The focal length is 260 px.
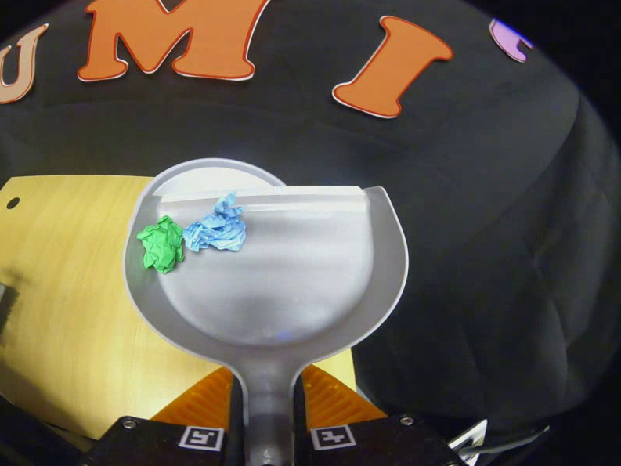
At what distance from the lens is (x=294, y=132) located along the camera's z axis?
45.5 centimetres

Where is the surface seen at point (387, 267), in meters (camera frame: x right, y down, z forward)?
(0.054, 0.026, 0.166)

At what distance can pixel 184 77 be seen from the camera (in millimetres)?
316

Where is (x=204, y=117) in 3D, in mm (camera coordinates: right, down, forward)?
(-191, -261, 408)

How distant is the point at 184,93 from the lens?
348 millimetres

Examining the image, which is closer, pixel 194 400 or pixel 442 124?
pixel 194 400

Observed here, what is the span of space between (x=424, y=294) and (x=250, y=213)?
0.65m

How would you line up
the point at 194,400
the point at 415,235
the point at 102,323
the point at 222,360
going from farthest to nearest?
1. the point at 415,235
2. the point at 102,323
3. the point at 222,360
4. the point at 194,400

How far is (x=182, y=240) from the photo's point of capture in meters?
0.17

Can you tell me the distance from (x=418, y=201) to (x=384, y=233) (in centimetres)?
44.2

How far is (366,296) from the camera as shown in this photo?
0.16 meters

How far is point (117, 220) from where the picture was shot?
1.254 ft

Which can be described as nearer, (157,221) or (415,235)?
(157,221)

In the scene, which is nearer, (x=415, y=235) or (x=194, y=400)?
(x=194, y=400)

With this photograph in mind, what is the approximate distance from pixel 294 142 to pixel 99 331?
52.2 centimetres

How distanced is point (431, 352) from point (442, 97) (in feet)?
2.36

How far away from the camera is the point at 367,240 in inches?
7.33

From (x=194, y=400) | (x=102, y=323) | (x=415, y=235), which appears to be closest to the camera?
(x=194, y=400)

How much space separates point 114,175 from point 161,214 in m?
0.48

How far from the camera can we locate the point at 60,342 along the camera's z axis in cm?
19.5

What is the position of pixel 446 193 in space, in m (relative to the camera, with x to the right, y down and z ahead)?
(0.324, -0.111, 0.519)

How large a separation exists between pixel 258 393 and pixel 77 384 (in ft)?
1.12

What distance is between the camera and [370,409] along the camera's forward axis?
0.08 metres
